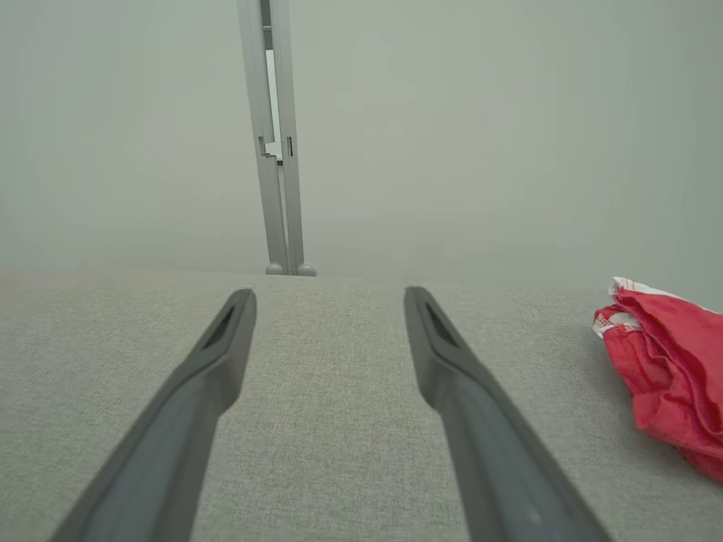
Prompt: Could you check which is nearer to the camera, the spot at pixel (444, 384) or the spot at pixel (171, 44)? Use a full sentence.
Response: Looking at the spot at pixel (444, 384) and the spot at pixel (171, 44), what sits nearer the lens is the spot at pixel (444, 384).

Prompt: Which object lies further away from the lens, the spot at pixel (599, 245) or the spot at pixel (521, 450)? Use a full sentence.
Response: Of the spot at pixel (599, 245) and the spot at pixel (521, 450), the camera is farther from the spot at pixel (599, 245).

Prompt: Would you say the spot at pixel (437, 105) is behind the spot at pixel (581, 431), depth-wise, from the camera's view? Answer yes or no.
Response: Yes.

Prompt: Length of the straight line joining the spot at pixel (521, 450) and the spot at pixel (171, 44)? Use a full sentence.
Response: Going straight from the spot at pixel (521, 450) to the spot at pixel (171, 44) covers 77.7 cm.

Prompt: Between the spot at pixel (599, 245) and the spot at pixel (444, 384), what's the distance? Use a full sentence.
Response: The segment joining the spot at pixel (599, 245) and the spot at pixel (444, 384) has a length of 76.6 cm.

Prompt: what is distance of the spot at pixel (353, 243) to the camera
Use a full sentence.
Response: From where the picture was taken, the spot at pixel (353, 243) is about 75.7 cm away.

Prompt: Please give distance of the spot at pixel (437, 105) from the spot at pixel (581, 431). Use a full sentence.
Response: Measured in 3D, the distance from the spot at pixel (437, 105) to the spot at pixel (581, 431) is 53.1 cm.

